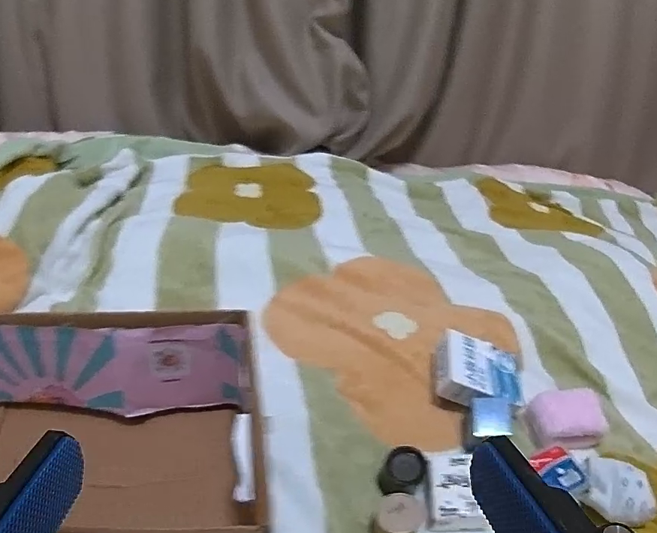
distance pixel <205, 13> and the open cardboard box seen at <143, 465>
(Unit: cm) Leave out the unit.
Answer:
91.1
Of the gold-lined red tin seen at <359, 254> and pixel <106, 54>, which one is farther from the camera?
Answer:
Not in view
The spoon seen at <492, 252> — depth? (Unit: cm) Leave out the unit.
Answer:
No spoon in view
